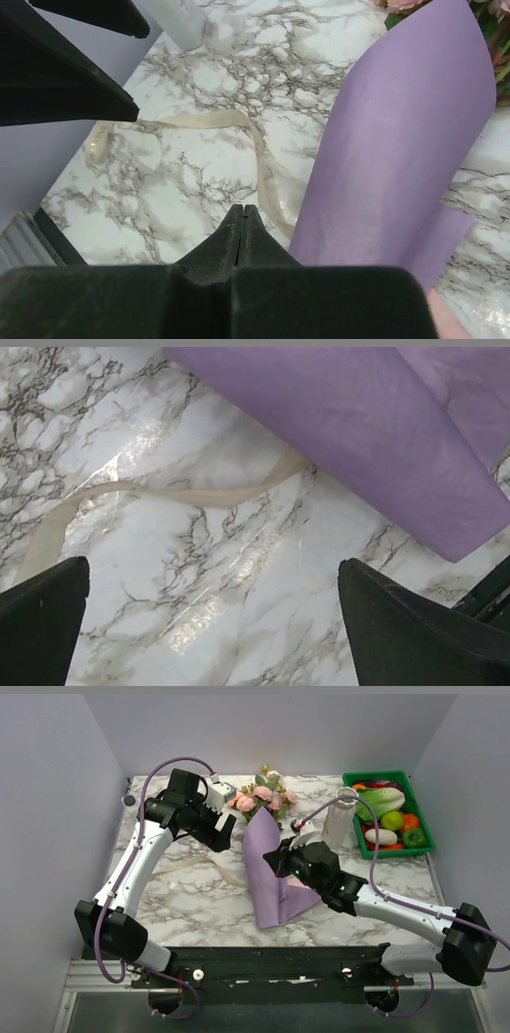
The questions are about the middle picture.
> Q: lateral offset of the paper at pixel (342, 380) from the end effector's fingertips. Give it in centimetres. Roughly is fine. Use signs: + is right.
+8
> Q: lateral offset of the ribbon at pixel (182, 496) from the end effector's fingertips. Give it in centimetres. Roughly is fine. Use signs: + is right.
-3
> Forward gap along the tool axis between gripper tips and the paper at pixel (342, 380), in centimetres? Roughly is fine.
17
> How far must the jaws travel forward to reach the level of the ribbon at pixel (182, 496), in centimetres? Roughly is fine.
16
